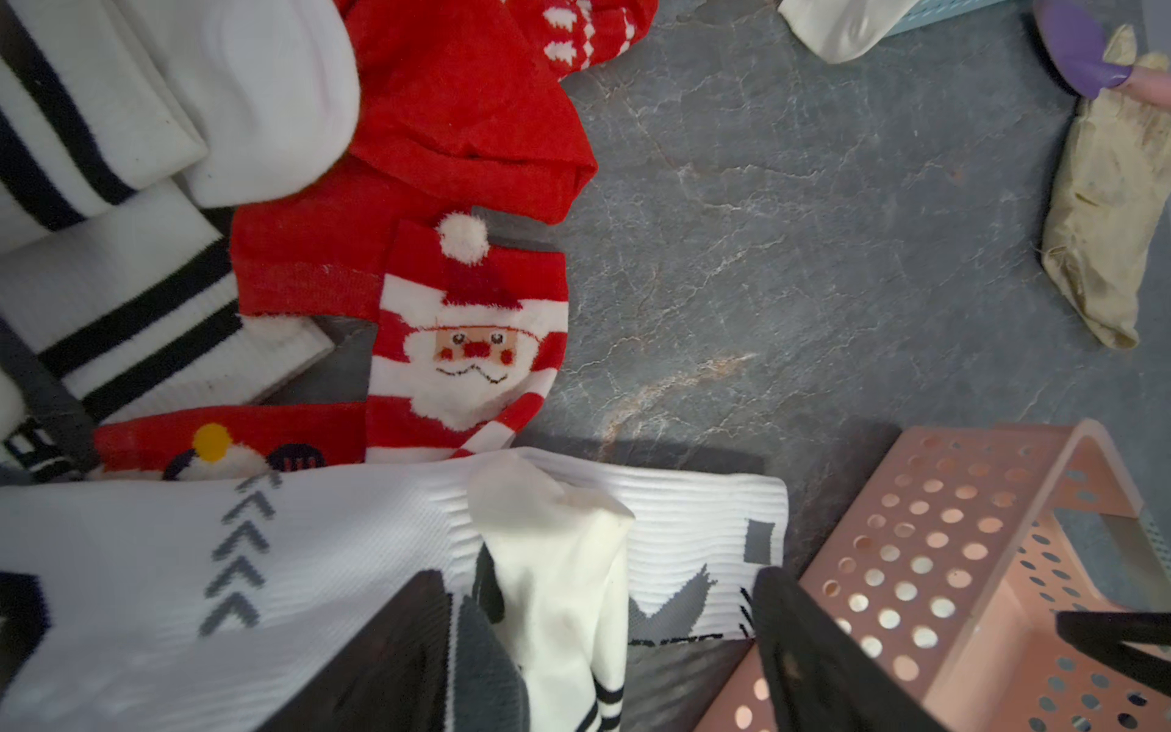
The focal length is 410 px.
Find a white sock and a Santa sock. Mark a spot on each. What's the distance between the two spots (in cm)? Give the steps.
White sock: at (258, 67), depth ≈ 12.4 cm
Santa sock: at (469, 346), depth ≈ 17.0 cm
Offset in the image plane ≈ 9.3 cm
Depth offset = 17.0 − 12.4 = 4.6 cm
Straight-line distance = √(offset in the image plane² + depth offset²) = √(9.3² + 4.6²) = 10.4 cm
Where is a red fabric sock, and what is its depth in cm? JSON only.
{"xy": [209, 443], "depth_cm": 13.6}
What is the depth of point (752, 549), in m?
0.209
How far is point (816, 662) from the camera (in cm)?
6.6
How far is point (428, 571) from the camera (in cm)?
9.3
